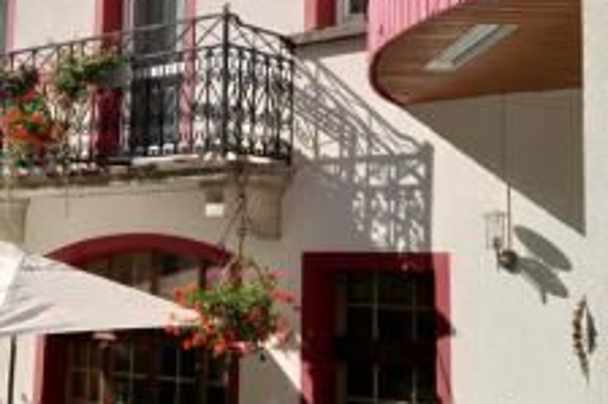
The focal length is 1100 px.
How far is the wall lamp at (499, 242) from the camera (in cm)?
689.1
